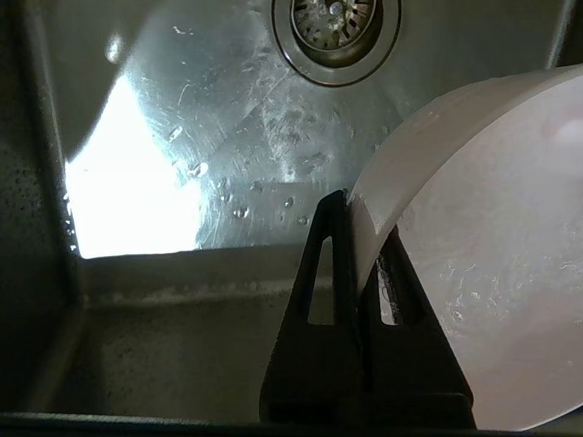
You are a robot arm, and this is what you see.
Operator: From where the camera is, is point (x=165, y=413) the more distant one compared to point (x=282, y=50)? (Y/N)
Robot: N
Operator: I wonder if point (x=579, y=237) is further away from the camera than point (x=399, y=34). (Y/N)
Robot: N
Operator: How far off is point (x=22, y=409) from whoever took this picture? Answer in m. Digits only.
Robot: 0.264
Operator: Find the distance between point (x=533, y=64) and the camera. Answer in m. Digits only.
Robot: 0.392
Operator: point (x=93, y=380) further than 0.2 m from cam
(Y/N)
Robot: Y
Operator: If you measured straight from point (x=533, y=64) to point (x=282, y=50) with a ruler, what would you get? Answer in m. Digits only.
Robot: 0.259
